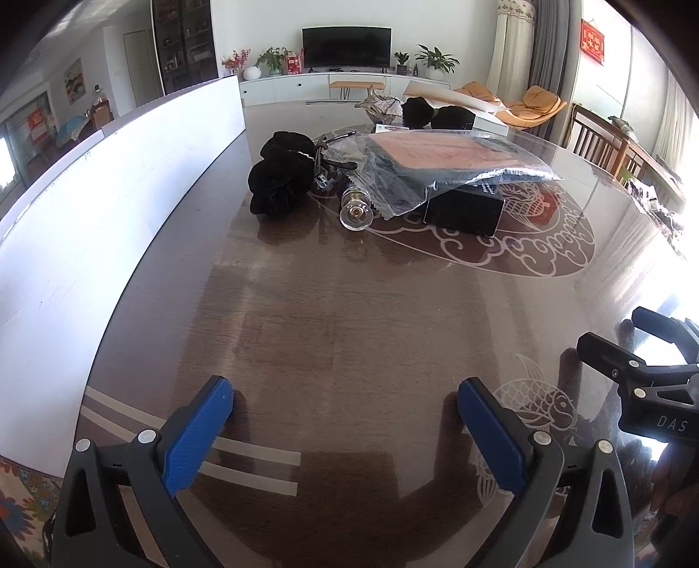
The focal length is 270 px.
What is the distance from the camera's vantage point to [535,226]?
0.648 feet

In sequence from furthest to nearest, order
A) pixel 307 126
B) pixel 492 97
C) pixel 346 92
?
pixel 346 92, pixel 492 97, pixel 307 126

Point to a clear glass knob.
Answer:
(355, 211)

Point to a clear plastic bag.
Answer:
[442,161]

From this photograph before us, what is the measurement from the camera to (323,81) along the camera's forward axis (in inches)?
78.77

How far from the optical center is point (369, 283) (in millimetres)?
155

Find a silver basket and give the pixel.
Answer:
[379, 107]

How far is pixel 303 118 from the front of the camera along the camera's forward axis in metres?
0.375

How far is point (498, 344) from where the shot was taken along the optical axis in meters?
0.130

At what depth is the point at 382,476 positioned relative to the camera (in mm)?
94

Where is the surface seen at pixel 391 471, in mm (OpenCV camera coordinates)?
(20, 70, 96)

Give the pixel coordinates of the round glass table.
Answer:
(349, 315)

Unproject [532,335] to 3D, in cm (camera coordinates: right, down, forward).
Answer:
(11.5, 1.9, 13.2)

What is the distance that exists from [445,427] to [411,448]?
0.73 inches

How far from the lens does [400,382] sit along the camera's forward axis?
0.394 ft

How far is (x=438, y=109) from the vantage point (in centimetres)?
31.4

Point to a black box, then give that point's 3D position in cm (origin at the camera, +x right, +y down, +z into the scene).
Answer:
(465, 209), at (8.7, -6.7, 16.9)

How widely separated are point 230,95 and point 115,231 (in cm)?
27.9

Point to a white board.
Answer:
[109,209]

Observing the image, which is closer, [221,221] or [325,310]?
[325,310]

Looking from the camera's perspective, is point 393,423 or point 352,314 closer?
point 393,423

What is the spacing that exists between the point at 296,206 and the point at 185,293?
0.110 m

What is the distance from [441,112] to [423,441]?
1.375ft
